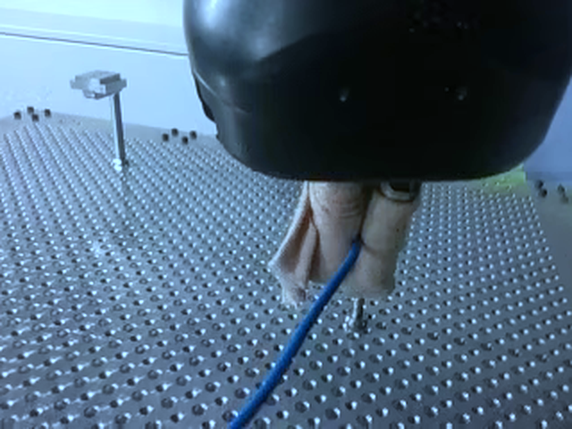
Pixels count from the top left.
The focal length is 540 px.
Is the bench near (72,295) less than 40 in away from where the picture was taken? Yes.
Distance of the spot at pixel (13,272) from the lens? 18.4 in.
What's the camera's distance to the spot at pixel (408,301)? 17.8 in.
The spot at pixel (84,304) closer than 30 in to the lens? Yes.
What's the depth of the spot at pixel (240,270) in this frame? 19.1 in.
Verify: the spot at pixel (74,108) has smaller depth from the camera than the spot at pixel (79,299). No.
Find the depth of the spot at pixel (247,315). 16.8 in.
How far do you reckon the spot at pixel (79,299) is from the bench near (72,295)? 0.4 in.
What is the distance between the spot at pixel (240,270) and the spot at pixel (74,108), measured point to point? 40.6 in.
